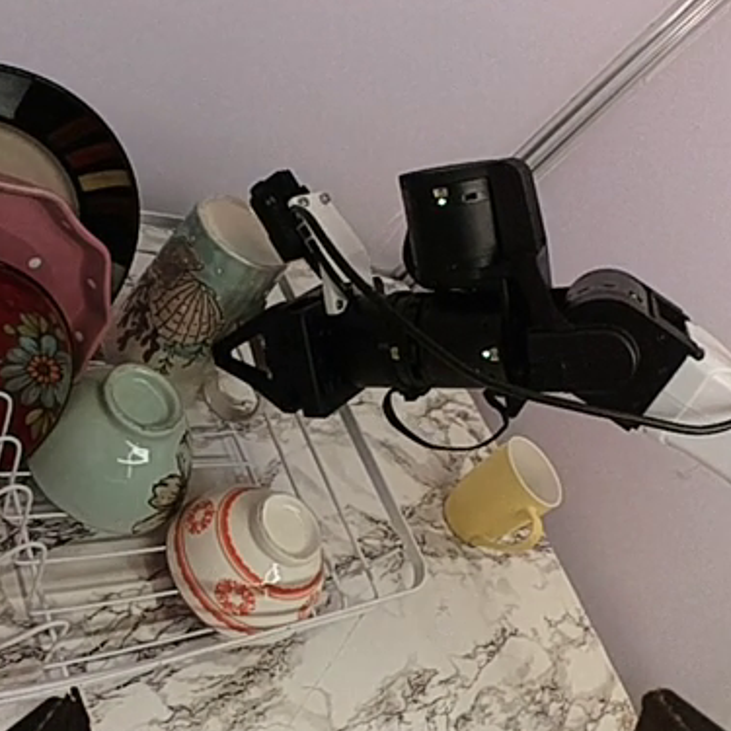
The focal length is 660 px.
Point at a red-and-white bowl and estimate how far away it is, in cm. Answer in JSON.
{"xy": [248, 558], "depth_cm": 38.1}
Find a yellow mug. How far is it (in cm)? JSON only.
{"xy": [498, 498], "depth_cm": 61.4}
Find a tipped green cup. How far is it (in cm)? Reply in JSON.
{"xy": [117, 455], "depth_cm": 37.3}
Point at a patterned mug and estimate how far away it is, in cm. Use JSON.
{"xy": [182, 289], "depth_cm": 43.0}
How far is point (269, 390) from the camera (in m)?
0.41
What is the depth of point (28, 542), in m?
0.35
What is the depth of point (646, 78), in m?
0.73
